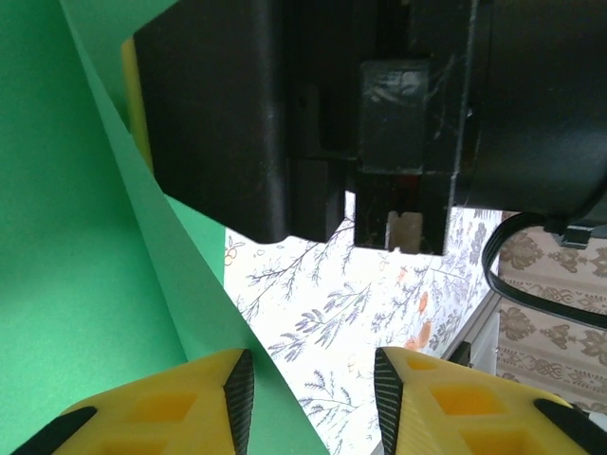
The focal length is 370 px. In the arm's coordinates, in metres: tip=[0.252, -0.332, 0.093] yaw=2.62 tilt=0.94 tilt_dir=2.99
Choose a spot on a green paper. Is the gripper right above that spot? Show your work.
Green paper: at (87, 327)
Spot straight below the gripper: (153, 300)
Gap right in the image: about -0.024 m
Gap up in the image: about -0.002 m
Image right, in the arm's axes = (cos(yaw), sin(yaw)) = (cos(2.62), sin(2.62)) = (-0.867, 0.498)
Image up, in the arm's axes = (-sin(yaw), cos(yaw)) = (-0.498, -0.867)
Move = gap right * image right + gap up * image up = -0.024 * (-0.867, 0.498) + (-0.002) * (-0.498, -0.867) = (0.022, -0.010) m
Target = tip + move = (0.252, -0.332) + (0.022, -0.010) = (0.274, -0.342) m
Length of the move = sqrt(0.022^2 + (-0.010)^2) = 0.024 m
Lined up (within 0.02 m)? 0.024 >= 0.02, so no
